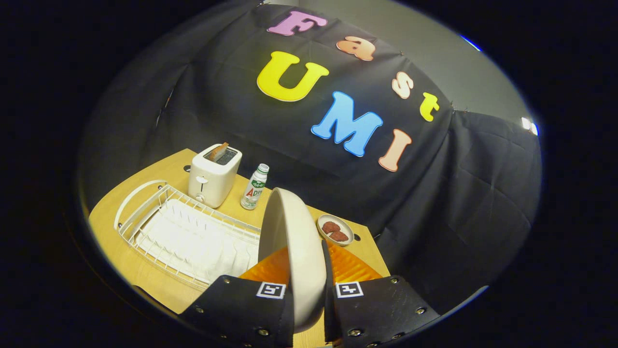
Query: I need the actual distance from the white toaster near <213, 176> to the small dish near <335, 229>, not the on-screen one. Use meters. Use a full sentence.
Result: The distance of the white toaster near <213, 176> from the small dish near <335, 229> is about 0.526m.
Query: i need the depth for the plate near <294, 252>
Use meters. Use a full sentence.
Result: The distance from the camera to the plate near <294, 252> is 0.087m.
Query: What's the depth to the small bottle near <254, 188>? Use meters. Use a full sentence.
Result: The distance between the lens and the small bottle near <254, 188> is 0.484m.
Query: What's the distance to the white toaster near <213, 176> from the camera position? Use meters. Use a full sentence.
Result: Relative to the camera, the white toaster near <213, 176> sits at a depth of 0.363m.
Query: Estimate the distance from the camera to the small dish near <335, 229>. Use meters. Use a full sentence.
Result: Relative to the camera, the small dish near <335, 229> sits at a depth of 0.647m.
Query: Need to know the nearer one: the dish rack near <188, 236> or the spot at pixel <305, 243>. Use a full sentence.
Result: Comparing how far the dish rack near <188, 236> and the spot at pixel <305, 243> are from the camera, the nearer is the spot at pixel <305, 243>.
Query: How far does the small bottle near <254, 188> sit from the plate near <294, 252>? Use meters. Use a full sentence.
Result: The distance of the plate near <294, 252> from the small bottle near <254, 188> is about 0.437m.
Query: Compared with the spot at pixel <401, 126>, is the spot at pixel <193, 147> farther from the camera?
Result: no
